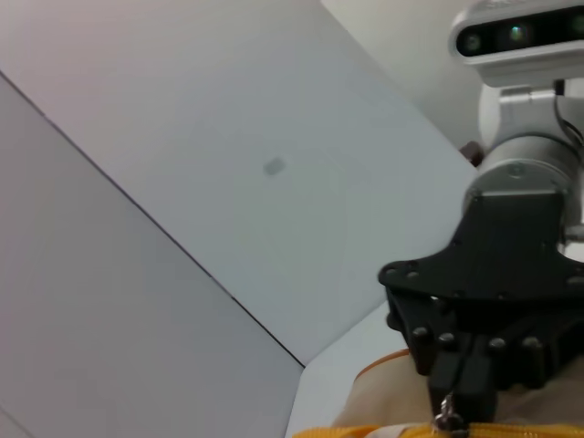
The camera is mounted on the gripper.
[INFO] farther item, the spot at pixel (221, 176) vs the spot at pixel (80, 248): The spot at pixel (221, 176)
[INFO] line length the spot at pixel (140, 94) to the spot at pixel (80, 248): 25.5 cm
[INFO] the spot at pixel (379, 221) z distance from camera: 81.9 cm
